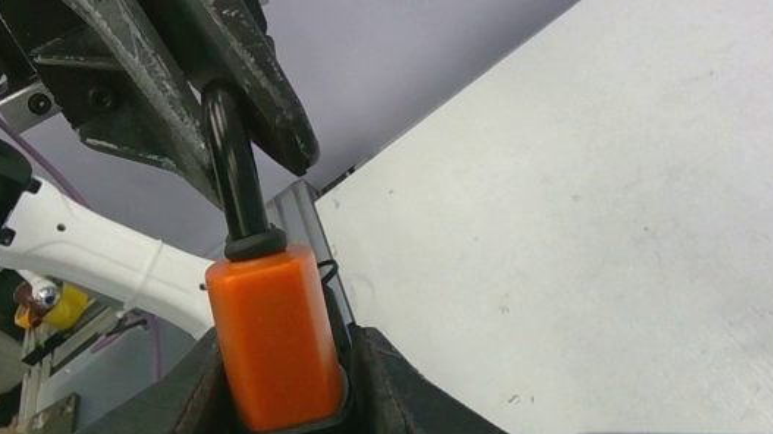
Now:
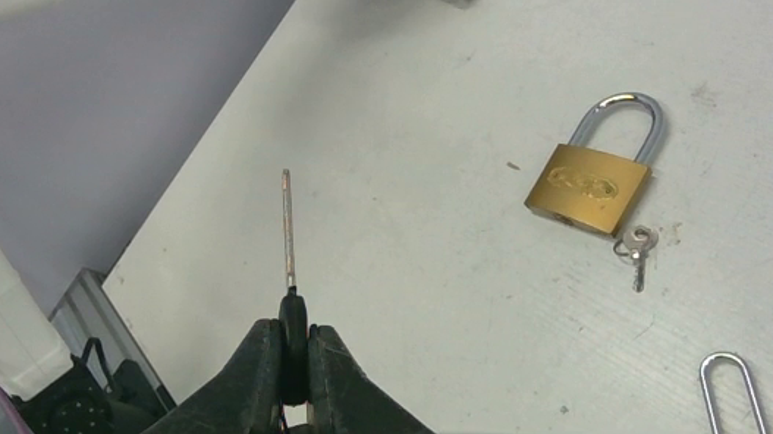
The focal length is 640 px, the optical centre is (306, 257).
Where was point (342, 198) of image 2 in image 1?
[607, 214]
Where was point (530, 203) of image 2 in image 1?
out of view
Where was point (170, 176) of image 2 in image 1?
[411, 117]
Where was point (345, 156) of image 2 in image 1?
[625, 169]
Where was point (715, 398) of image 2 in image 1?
out of view
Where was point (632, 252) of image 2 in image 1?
out of view
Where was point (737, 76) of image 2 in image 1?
out of view
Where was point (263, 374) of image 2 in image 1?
on the gripper
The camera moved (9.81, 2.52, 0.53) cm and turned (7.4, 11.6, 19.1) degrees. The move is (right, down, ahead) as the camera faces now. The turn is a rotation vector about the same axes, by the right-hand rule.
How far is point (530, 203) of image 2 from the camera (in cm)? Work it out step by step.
Same point in image 1: out of view, so can't triangulate
Depth by eye: about 44.5 cm
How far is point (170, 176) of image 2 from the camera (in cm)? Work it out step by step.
Same point in image 1: (411, 117)
Lens distortion: small
Without the rotation = (411, 117) rotated by (-7.4, -11.6, -19.1) degrees = (245, 196)
Shift in x = 245 - 170 = 75 px
Pixels from centre = 245 - 306 = -61 px
Depth = (focal length * move right - pixels from centre * move ahead) / shift = (640 * 9.81 - (-61) * 0.53) / 75 = (6278.4 - (-32.33)) / 75 = 6310.73 / 75 = 84.1 cm
